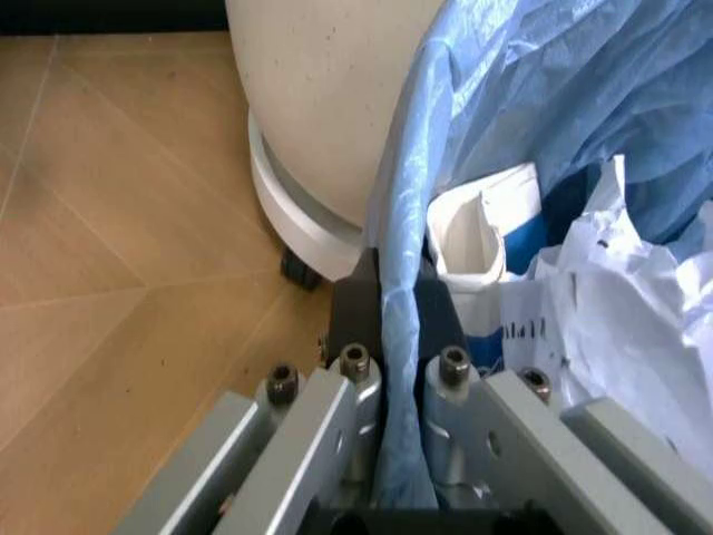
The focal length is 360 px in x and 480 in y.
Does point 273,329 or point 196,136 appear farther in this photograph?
point 196,136

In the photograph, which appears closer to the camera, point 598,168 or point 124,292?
point 598,168

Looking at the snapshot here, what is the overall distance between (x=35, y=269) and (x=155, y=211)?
6.00 inches

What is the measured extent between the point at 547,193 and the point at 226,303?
38.9 cm

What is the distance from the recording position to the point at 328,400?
0.079m

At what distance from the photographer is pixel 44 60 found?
62.1 cm

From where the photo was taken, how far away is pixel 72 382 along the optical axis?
16.24 inches

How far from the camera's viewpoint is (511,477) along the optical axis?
0.245 feet

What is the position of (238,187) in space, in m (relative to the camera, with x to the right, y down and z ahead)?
(-0.175, -0.095, 0.552)

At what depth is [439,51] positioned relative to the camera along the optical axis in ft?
0.386

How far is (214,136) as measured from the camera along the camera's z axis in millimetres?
592

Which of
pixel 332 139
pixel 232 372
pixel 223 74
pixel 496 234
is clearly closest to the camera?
pixel 496 234

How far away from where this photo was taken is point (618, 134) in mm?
185

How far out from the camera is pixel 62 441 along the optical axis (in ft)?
1.269

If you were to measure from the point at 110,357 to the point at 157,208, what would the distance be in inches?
6.78

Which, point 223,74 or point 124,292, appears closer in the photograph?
point 124,292

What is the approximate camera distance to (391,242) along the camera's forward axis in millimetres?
108

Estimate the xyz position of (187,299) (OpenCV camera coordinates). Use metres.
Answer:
(-0.215, 0.028, 0.468)

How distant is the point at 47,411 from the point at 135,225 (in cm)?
20.1

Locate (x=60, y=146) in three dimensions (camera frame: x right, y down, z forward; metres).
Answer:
(-0.449, -0.143, 0.549)

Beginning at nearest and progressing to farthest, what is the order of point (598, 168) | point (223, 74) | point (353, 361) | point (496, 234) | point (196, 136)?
1. point (353, 361)
2. point (496, 234)
3. point (598, 168)
4. point (196, 136)
5. point (223, 74)

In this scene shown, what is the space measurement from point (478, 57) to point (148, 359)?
44.0cm

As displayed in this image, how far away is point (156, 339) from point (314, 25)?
34.9 centimetres
